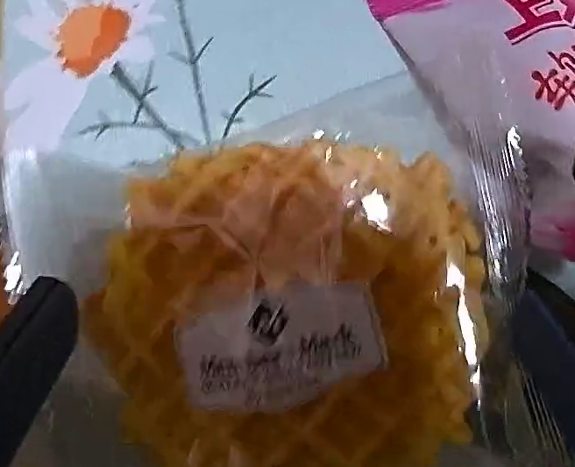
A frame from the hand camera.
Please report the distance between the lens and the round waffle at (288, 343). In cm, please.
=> Around 10.5 centimeters.
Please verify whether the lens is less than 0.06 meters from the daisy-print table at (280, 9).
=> No
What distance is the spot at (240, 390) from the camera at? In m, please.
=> 0.105 meters, roughly.
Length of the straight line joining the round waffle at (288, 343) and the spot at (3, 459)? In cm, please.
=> Approximately 5.8 centimeters.
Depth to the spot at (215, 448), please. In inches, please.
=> Close to 4.2 inches.
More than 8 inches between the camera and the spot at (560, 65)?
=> No
